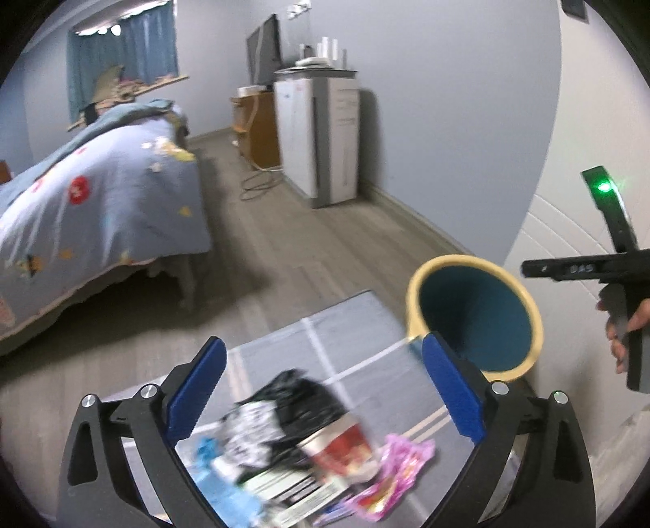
Report the depth value at the surface at [301, 462]. (Unit: inches) -> roughly 7.7 inches
Given 4 inches, is the surface at [371, 462] nearer the camera than that? Write 1 for yes and 0 for no. -> 0
Tell me the distance from the viewpoint to the surface at [241, 144]. (Unit: inches) -> roughly 61.1 inches
